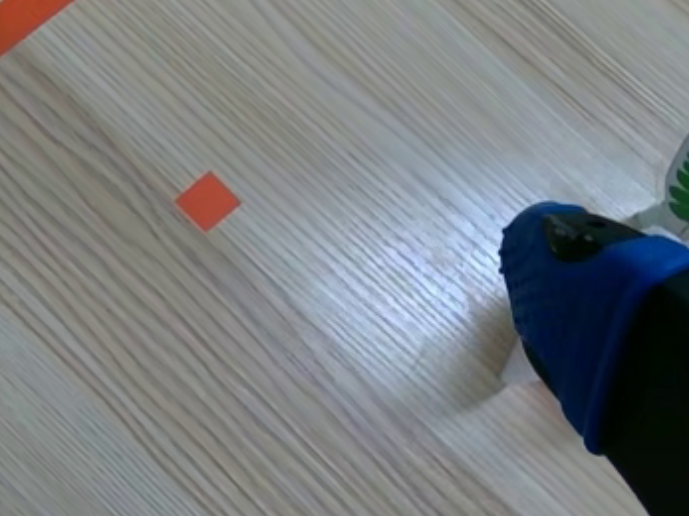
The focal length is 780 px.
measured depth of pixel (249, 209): 32.2 centimeters
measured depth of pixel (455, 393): 32.4 centimeters
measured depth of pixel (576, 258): 10.1 centimeters
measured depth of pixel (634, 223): 35.9 centimeters
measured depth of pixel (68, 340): 29.3 centimeters
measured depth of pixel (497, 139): 35.8 centimeters
